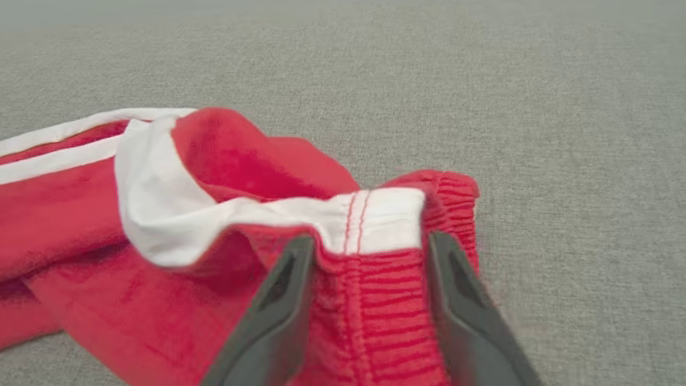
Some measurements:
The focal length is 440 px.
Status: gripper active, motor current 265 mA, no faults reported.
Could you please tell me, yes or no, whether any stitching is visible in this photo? Yes, there is visible stitching.
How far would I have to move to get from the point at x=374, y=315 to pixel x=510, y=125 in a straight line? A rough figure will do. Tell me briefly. Best guess: 153 millimetres.
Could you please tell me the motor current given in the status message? 265 mA
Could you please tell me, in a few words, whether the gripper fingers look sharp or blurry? Somewhat blurry
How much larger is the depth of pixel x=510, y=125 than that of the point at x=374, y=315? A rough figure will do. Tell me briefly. Approximately 120 millimetres.
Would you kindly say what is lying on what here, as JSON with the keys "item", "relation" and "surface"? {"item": "garment", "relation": "on", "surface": "grey fabric surface"}
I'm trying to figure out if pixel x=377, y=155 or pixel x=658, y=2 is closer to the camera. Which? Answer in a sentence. Pixel x=377, y=155 is closer.
